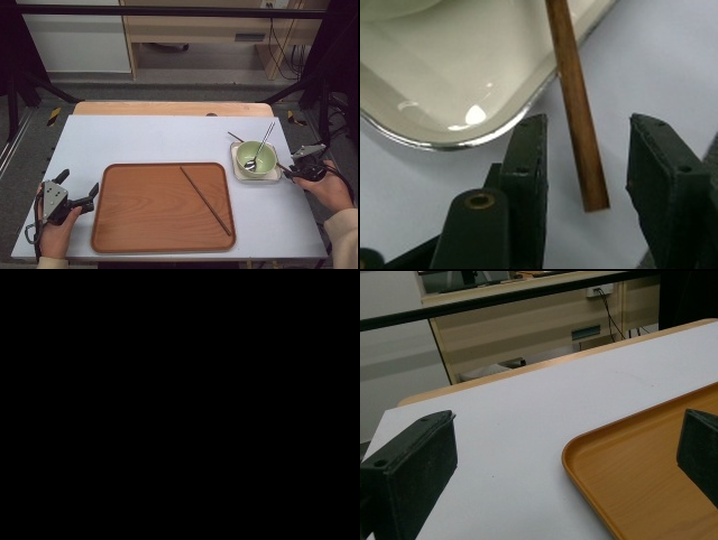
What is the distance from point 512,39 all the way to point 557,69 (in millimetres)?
31

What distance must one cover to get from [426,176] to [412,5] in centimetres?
5.2

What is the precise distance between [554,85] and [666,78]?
0.147ft

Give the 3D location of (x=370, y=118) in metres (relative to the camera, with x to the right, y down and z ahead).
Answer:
(-0.046, -0.005, 0.100)

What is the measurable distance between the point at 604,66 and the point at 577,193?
49mm

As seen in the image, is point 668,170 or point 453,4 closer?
point 668,170

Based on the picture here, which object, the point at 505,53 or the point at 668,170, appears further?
the point at 505,53

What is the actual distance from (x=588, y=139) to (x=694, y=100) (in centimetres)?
6.4

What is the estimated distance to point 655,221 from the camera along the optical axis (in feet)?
0.249

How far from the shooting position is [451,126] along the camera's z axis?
119mm

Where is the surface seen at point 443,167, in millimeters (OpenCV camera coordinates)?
(-31, 10, 117)

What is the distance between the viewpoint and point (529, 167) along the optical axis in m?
0.071

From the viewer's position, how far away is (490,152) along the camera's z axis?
0.120 metres

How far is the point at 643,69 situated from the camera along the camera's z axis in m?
0.134

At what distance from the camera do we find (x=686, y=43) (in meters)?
0.139

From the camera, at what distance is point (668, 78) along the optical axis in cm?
13.4

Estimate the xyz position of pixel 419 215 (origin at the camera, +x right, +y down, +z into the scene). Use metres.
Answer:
(-0.037, 0.025, 0.112)

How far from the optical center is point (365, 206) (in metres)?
0.111

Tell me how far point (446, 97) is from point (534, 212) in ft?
0.213

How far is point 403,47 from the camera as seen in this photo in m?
0.123
